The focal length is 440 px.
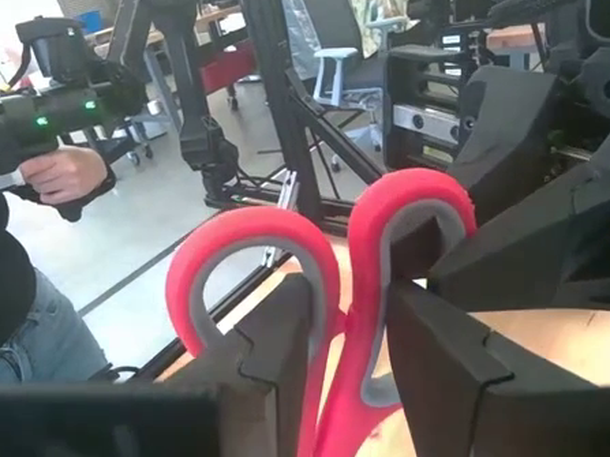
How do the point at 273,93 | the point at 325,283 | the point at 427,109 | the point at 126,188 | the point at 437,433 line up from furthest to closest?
the point at 126,188
the point at 273,93
the point at 427,109
the point at 325,283
the point at 437,433

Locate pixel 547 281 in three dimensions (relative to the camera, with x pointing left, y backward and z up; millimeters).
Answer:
(-59, -107, -13)

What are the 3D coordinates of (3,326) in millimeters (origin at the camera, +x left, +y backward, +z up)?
(454, -656, -148)

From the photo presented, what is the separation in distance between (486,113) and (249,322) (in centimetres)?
10.2

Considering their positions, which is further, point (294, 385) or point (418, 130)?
point (418, 130)

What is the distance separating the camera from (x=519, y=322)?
0.483 m

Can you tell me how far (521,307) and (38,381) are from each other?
2.596 ft

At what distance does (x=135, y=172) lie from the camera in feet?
14.252

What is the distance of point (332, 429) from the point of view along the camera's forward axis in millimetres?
113

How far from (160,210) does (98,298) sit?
1.010 meters

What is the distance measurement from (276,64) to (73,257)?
290.7 centimetres

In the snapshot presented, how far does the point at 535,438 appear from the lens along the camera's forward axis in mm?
47

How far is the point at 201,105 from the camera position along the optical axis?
0.709 meters

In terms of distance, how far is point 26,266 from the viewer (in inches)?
28.21

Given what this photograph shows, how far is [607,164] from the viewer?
10.7 cm

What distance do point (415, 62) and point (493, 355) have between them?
0.152 meters

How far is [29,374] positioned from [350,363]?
0.752 meters

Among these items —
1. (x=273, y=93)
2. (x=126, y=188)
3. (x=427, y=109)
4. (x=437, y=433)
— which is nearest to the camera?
(x=437, y=433)

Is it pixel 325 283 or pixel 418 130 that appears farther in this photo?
pixel 418 130

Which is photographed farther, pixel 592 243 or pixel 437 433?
pixel 592 243

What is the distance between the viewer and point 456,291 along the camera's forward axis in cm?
9.9

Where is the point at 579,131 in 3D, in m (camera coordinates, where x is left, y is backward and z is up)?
(-0.089, -0.143, 0.032)

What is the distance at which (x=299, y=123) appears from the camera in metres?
0.645
